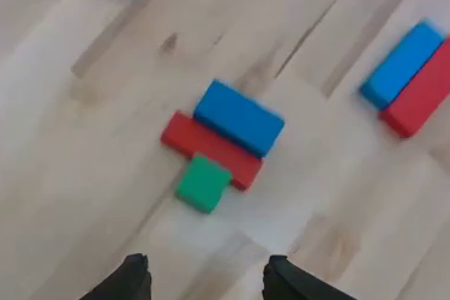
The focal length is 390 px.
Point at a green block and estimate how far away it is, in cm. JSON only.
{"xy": [202, 181], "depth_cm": 26.6}
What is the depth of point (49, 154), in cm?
29.3
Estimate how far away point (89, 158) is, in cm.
29.4
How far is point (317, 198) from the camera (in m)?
0.298
